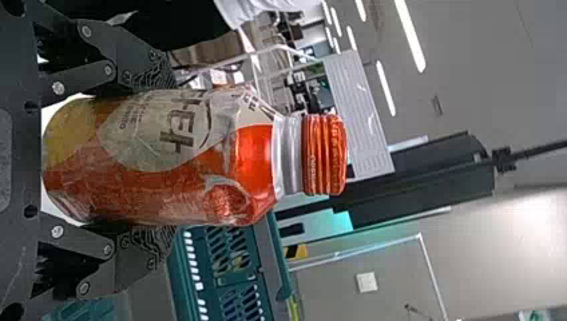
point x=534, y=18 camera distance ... 213 centimetres
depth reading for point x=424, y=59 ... 399 centimetres
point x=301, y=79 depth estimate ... 886 centimetres
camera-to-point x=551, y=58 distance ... 204 centimetres
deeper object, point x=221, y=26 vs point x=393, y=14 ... point x=393, y=14
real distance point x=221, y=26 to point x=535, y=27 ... 233 centimetres
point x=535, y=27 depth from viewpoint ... 213 centimetres
